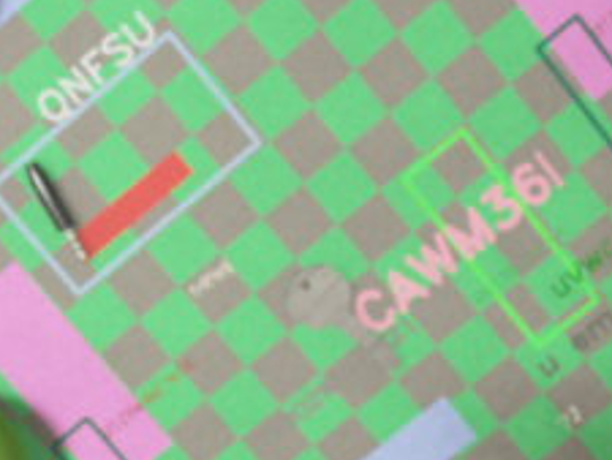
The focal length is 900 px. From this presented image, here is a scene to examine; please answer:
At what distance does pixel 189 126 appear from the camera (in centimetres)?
35.7

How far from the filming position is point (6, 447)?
318mm

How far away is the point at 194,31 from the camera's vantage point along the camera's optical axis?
35.4cm

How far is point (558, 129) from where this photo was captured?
14.85 inches

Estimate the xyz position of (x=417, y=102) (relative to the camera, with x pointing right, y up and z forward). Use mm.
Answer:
(43, 50, 369)

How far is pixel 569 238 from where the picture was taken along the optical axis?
1.252 ft

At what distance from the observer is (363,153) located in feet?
1.21

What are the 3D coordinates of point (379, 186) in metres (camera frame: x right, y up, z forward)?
(0.029, 0.017, 0.369)

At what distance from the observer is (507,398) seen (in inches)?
15.10

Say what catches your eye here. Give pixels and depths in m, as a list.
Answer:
- plug (53, 205): 0.344 m
- key (333, 308): 0.367 m

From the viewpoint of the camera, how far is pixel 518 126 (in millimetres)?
375
